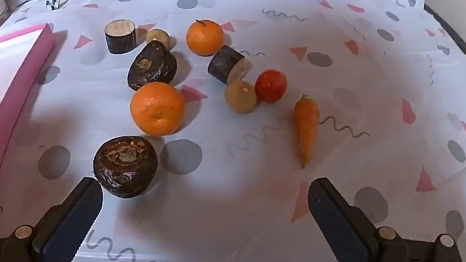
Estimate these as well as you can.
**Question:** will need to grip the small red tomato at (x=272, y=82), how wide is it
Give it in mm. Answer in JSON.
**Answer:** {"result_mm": 26}

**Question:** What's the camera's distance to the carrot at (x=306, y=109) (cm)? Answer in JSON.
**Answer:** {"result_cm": 19.1}

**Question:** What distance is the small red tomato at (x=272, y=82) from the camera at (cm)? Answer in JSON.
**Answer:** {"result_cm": 20.5}

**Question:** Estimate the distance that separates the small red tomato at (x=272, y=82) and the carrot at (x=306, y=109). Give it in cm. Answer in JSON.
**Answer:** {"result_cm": 3.7}

